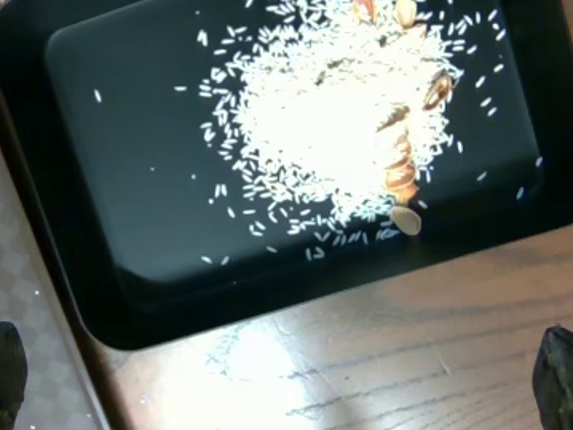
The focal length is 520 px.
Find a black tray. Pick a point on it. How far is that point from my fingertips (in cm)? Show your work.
Where the fingertips would meet: pixel (271, 372), depth ~ 9.5 cm
Black tray: pixel (98, 31), depth ~ 28.9 cm
Forward = object depth - fingertip depth = 28.9 - 9.5 = 19.4 cm
Right of the fingertips ~ -9.8 cm
Down from the fingertips ~ -11.9 cm
Total distance = sqrt(forward**2 + right**2 + down**2) = sqrt(19.4**2 + (-9.8)**2 + (-11.9)**2) = 24.8 cm
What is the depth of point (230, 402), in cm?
31.2
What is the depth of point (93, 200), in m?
0.299
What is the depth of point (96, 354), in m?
0.312
